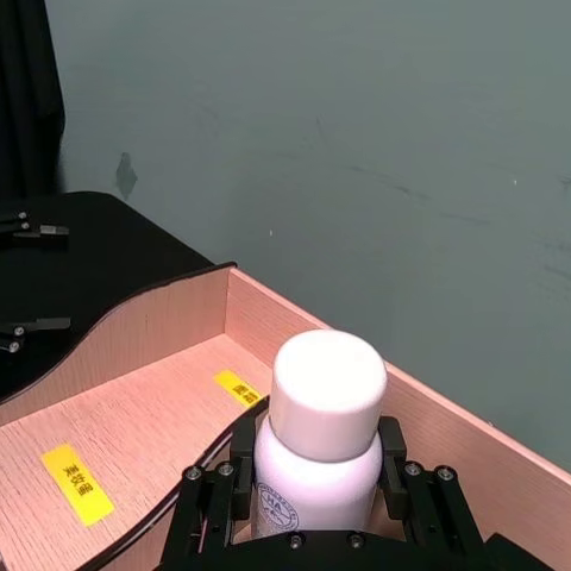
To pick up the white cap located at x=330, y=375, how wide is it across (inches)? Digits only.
1.2
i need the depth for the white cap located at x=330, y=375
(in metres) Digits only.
0.133
